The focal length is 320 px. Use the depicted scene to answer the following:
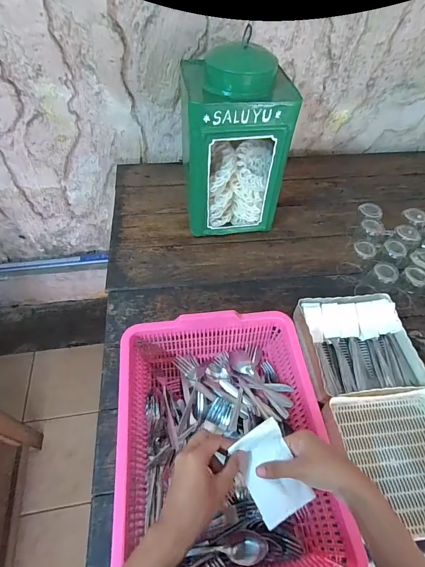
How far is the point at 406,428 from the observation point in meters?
0.598

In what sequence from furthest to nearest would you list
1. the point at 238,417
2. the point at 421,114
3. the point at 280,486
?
the point at 421,114 → the point at 238,417 → the point at 280,486

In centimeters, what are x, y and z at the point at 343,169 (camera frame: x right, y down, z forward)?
(43.5, -38.0, 106.5)

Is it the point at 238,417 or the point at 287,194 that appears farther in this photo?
the point at 287,194

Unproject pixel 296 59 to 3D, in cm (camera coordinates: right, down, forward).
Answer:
(23.4, -62.2, 89.2)

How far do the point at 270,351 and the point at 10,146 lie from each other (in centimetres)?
101.1

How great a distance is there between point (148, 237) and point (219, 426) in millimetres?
517

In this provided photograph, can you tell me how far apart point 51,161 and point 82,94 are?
0.858 ft

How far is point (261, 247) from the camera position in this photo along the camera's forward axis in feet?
2.784

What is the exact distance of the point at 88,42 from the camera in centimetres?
82.0

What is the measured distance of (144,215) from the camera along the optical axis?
0.910m

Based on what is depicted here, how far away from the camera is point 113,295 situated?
746 mm

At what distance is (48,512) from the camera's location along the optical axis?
108.4 cm

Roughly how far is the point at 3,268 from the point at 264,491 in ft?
4.890

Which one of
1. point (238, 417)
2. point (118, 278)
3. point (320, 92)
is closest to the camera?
point (238, 417)

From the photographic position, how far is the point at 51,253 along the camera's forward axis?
139.9cm

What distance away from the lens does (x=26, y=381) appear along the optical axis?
4.223 ft

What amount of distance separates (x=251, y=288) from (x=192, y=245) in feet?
0.679

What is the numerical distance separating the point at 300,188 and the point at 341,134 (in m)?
0.296

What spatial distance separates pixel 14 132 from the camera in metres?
0.979

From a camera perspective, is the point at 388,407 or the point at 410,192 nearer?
the point at 388,407

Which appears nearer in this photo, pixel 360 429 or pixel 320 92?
pixel 360 429

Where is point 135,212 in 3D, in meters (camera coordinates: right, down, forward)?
(-0.220, -0.202, 0.911)
